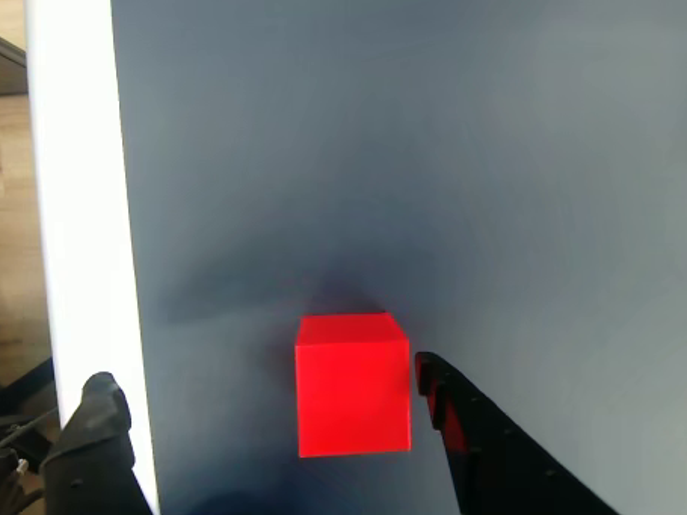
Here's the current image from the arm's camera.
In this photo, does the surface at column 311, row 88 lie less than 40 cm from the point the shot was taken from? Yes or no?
yes
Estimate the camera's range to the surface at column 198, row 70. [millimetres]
168 mm
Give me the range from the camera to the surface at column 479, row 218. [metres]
0.172 m
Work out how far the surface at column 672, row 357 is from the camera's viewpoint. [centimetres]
17.8 cm
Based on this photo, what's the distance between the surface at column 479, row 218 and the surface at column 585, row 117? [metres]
0.065 m
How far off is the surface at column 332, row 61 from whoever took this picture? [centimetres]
16.6 cm
